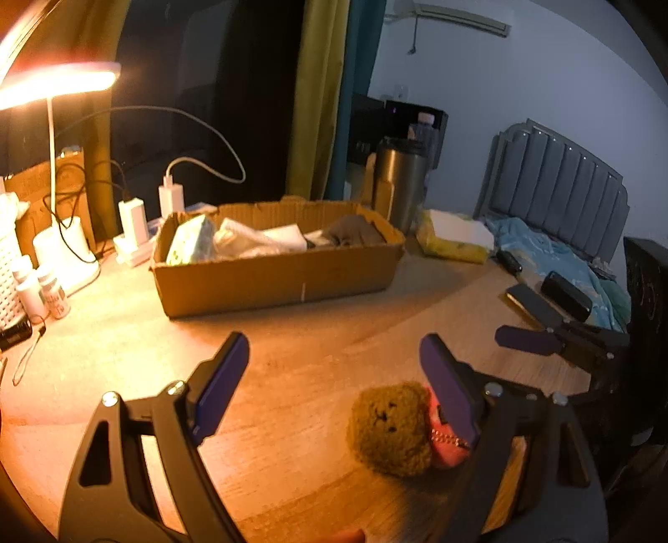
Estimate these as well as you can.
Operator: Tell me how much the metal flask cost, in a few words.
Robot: Can't tell from the photo
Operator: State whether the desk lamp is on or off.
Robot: Switched on
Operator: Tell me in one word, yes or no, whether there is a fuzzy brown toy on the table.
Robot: Yes
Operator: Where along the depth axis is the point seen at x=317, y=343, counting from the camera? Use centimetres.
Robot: 22.6 cm
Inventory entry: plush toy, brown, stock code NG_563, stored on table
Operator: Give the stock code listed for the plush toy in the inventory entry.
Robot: The stock code listed is NG_563.
